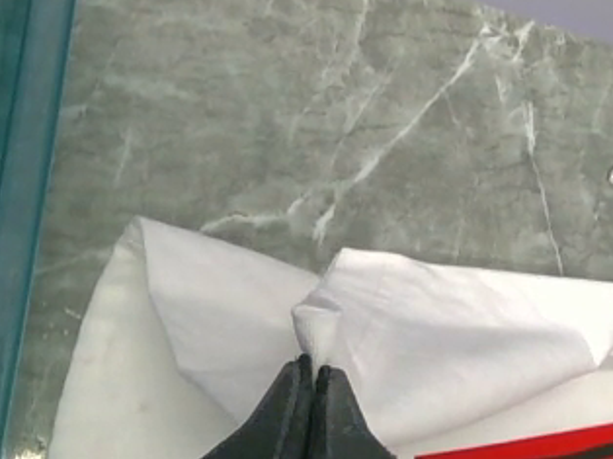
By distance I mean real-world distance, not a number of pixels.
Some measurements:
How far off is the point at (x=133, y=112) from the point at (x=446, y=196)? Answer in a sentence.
Between the point at (x=446, y=196) and the point at (x=133, y=112), the distance is 15.9cm.

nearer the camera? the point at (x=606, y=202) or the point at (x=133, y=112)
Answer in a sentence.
Measured from the camera, the closer of the point at (x=606, y=202) and the point at (x=133, y=112) is the point at (x=133, y=112).

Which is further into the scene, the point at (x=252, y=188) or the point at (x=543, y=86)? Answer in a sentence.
Checking the point at (x=252, y=188) against the point at (x=543, y=86), the farther from the camera turns out to be the point at (x=543, y=86).

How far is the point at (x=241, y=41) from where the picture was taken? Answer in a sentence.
From where the picture was taken, the point at (x=241, y=41) is about 38.4cm away.

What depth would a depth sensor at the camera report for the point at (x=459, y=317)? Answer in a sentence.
From where the picture was taken, the point at (x=459, y=317) is about 33.5cm away.

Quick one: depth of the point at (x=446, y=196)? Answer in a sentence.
The picture puts the point at (x=446, y=196) at a depth of 39.6cm.

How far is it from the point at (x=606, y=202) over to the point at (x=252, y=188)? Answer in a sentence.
The point at (x=252, y=188) lies at a distance from the point at (x=606, y=202) of about 20.9cm.

